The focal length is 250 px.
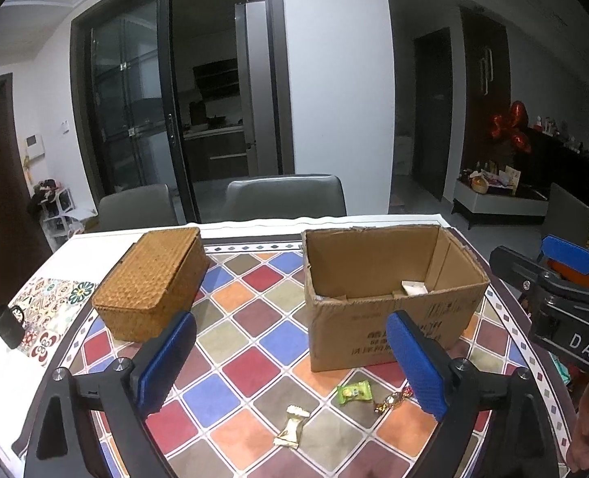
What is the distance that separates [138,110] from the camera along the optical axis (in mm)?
1274

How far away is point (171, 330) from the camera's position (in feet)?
0.290

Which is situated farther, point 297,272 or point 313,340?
point 297,272

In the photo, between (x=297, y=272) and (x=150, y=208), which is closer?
(x=297, y=272)

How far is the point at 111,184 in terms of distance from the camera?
1.532 meters

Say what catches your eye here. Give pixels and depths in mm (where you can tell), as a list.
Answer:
- closed woven basket (151, 284): 361 mm
- dark mug (7, 327)
- open cardboard box (379, 316): 251 mm

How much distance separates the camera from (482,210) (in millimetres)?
1862

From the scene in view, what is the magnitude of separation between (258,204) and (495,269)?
27.22 inches

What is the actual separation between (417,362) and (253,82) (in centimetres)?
162.5

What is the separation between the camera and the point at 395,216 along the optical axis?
71.9cm

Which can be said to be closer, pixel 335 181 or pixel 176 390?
pixel 176 390

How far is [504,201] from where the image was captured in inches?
70.44

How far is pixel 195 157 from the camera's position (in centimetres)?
321.7

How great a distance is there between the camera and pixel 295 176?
76.4cm

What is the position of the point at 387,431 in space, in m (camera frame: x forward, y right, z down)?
(0.228, 0.117, 0.240)

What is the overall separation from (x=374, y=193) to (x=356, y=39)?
944 mm

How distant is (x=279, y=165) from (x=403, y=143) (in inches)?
98.88

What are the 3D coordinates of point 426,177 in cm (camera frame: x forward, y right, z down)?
(294.1, 175.5, -82.4)
